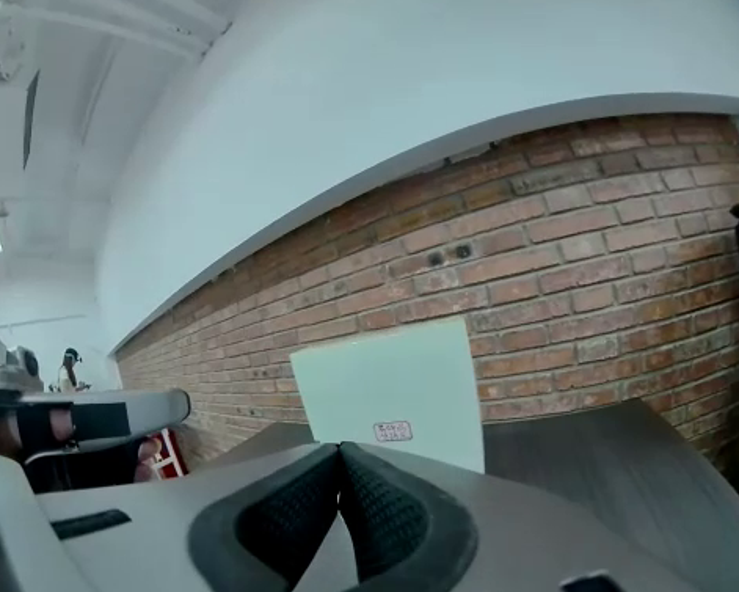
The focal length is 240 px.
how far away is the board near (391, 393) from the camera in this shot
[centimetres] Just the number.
28.3
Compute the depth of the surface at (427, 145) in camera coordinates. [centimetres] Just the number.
48.2
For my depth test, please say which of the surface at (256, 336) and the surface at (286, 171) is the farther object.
surface at (256, 336)
